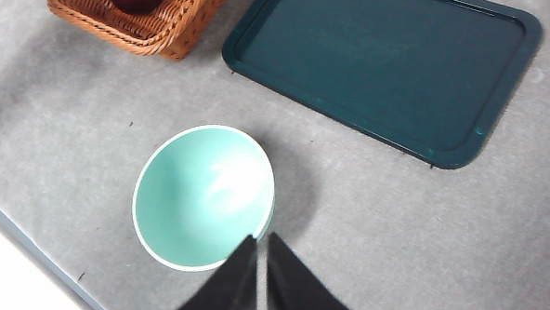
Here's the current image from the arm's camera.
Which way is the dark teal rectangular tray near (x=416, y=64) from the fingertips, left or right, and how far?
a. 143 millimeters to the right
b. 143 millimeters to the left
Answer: a
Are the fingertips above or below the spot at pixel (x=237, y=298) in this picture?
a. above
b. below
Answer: a
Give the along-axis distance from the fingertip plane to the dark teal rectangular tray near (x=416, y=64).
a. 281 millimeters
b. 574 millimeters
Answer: a
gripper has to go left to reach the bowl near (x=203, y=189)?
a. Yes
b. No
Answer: a
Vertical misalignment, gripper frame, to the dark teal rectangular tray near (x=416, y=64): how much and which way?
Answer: 3 millimeters up.
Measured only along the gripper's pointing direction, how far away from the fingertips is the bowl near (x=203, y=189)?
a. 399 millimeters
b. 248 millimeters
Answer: b
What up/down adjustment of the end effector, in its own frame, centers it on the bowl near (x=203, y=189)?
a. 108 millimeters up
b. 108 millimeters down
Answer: b
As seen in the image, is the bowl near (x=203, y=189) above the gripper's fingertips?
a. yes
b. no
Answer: a
